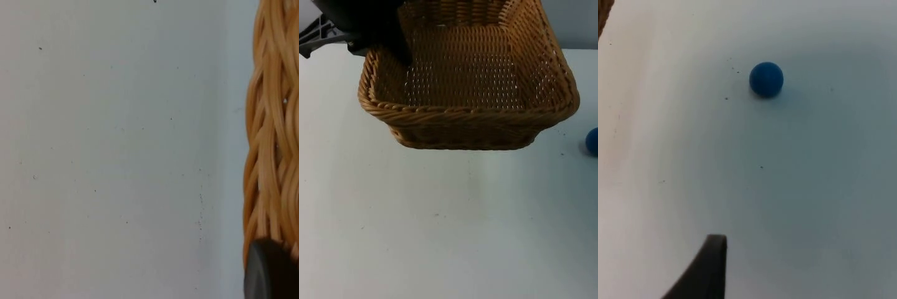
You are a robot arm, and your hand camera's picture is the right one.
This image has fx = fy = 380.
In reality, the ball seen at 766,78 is four centimetres wide.
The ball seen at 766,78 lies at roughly forty-six centimetres from the camera.
